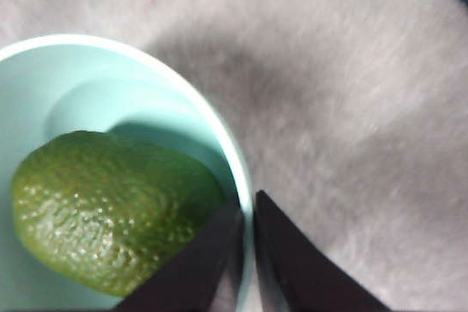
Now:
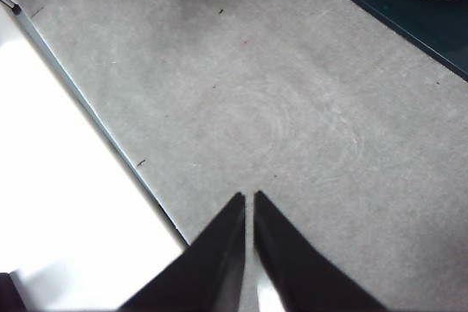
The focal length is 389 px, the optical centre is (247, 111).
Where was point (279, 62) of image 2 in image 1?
[220, 58]
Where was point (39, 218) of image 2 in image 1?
out of view
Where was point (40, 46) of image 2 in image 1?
out of view
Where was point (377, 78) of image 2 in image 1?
[412, 112]
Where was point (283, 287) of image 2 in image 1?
on the gripper
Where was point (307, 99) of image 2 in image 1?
[270, 143]
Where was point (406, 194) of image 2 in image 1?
out of view
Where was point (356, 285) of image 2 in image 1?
on the gripper
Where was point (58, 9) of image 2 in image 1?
out of view
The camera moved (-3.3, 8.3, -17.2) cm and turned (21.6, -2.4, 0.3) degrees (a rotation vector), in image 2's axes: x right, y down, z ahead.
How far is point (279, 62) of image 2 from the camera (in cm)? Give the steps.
Match in image 1: (220, 58)
Lens distortion: small
With the camera's turn undone = (220, 58) rotated by (-21.6, 2.4, -0.3) degrees = (236, 207)
Shift in y = 207 - 62 = 145 px
Pixels from centre = 207 - 111 = 96 px
Depth = (focal length × move down - pixels from centre × move ahead) / shift = (389 × 8.3 - 96 × (-17.2)) / 145 = (3228.7 - (-1651.2)) / 145 = 4879.9 / 145 = 33.7 cm
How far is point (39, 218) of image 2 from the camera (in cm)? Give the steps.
Match in image 1: out of view, so can't triangulate
Depth ≈ 34.4 cm
